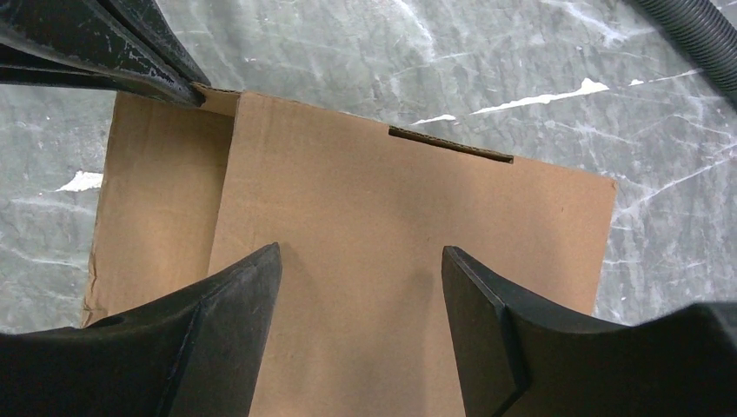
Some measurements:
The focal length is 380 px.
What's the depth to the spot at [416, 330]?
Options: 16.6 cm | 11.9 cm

16.6 cm

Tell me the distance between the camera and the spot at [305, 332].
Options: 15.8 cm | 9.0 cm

15.8 cm

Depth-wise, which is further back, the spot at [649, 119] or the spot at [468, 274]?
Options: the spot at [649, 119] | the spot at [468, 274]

the spot at [649, 119]

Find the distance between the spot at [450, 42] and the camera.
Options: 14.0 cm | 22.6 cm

22.6 cm

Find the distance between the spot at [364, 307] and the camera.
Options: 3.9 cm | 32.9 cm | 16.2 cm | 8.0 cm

16.2 cm

